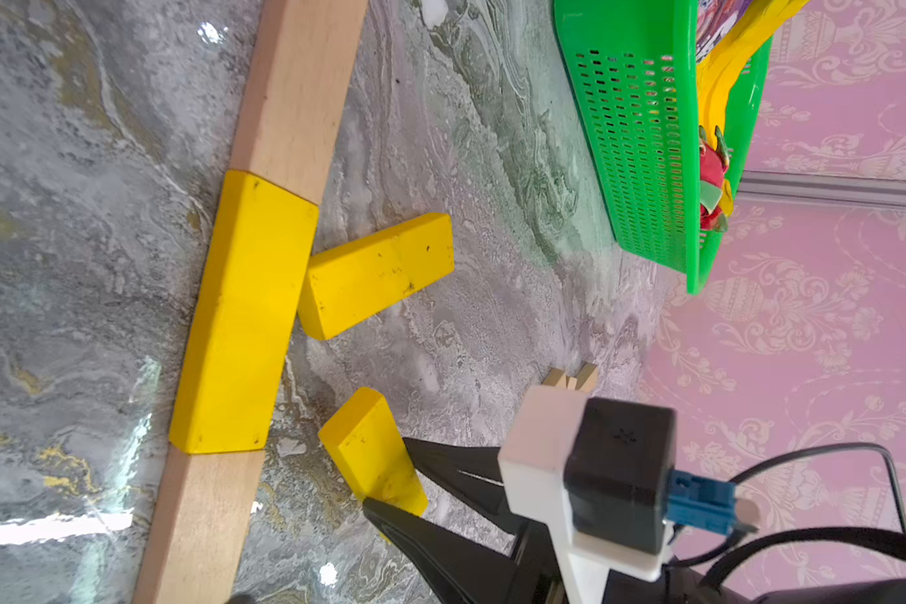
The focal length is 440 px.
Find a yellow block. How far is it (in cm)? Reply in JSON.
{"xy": [267, 222], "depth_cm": 15.2}
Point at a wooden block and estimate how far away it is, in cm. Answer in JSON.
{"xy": [207, 491], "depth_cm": 15.8}
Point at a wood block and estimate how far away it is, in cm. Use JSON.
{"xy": [315, 10], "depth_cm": 14.8}
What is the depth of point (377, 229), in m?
0.212
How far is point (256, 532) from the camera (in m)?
0.196
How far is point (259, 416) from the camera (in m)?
0.167
